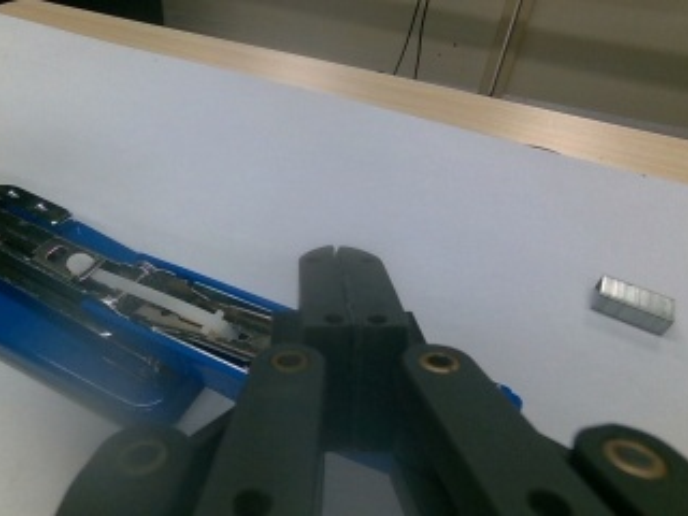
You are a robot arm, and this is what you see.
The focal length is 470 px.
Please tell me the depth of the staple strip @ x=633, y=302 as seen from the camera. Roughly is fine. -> ~17 cm
